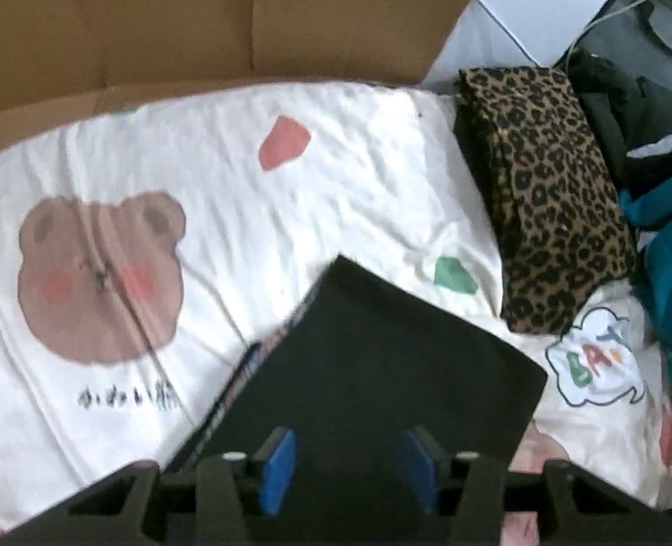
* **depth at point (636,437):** 0.38 metres
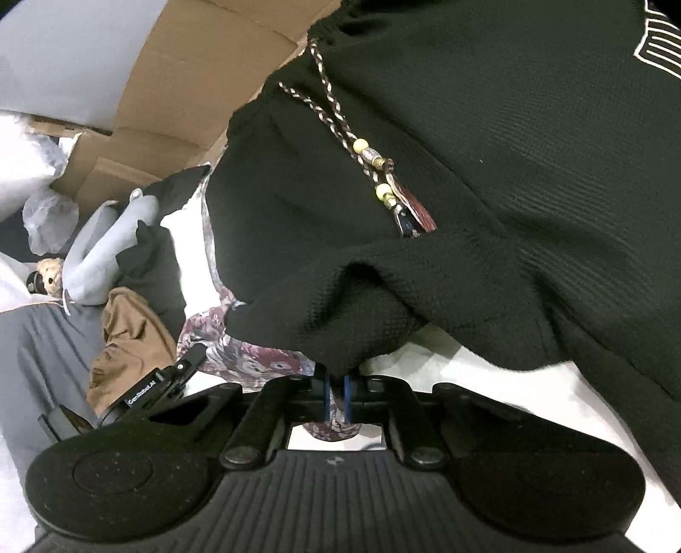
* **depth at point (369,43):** 0.18 metres
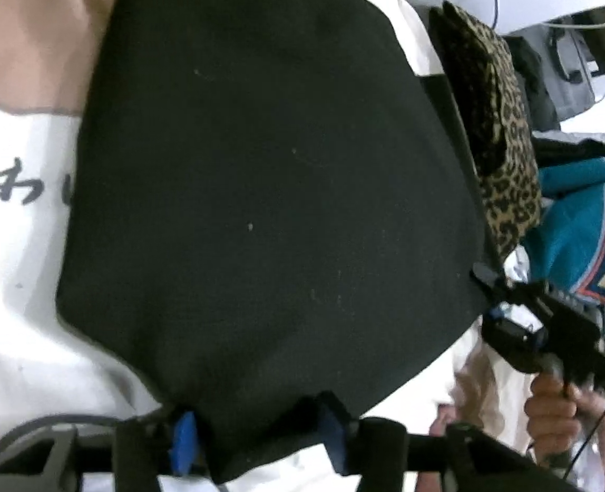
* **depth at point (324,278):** 0.19 metres
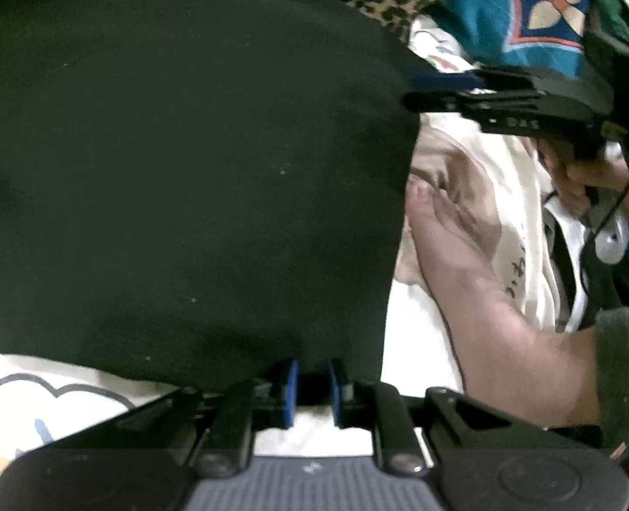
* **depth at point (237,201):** 0.18 metres
